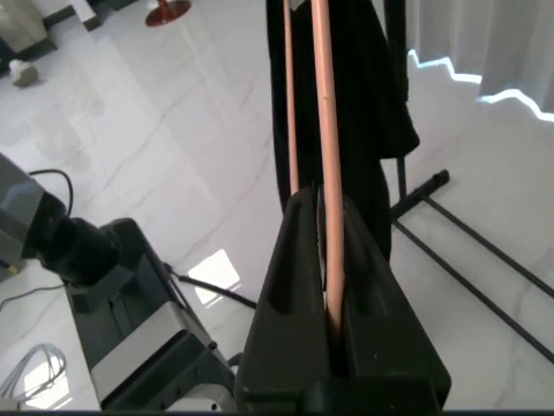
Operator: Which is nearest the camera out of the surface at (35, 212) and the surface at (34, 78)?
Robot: The surface at (35, 212)
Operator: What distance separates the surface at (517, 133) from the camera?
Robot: 4.3 feet
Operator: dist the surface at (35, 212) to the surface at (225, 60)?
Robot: 6.4 feet
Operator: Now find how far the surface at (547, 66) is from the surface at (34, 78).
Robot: 11.6 feet
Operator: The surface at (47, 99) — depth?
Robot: 9.3 feet
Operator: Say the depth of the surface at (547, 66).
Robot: 3.8 feet
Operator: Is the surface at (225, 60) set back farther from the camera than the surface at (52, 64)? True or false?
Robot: False
